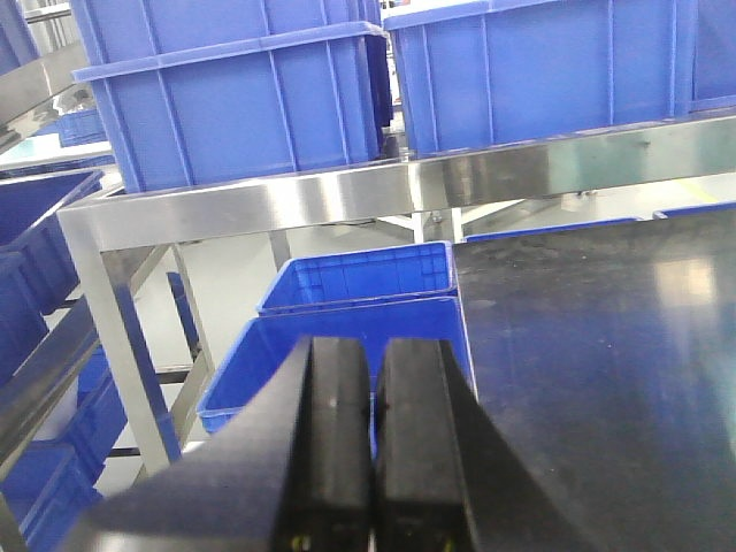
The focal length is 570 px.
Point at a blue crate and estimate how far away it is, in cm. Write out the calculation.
Pixel: (514, 69)
Edge pixels: (400, 87), (694, 39)
Size in pixels = √((694 - 400)² + (87 - 39)²) = 298 px
True size ≈ 32.3 cm
Depth = focal length × true size / size in pixels = 570 × 32.3 / 298 = 61.8 cm
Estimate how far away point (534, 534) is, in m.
0.065
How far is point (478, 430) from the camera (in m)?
0.089
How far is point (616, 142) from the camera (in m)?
0.595
